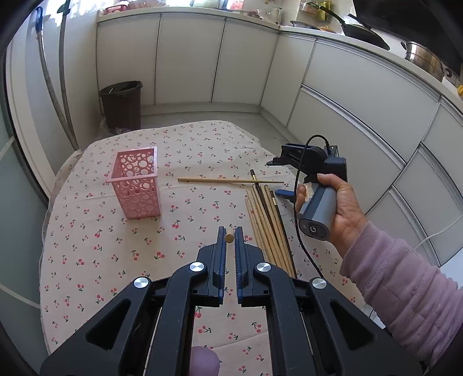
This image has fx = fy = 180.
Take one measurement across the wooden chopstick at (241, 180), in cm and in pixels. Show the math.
Real span ≈ 25.0 cm
Opposite edges: (177, 179), (283, 181)
Apparent span = √((283 - 177)² + (181 - 179)²) = 106 px
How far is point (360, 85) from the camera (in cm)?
52.8
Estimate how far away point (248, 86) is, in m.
1.17
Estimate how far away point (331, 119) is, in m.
0.75
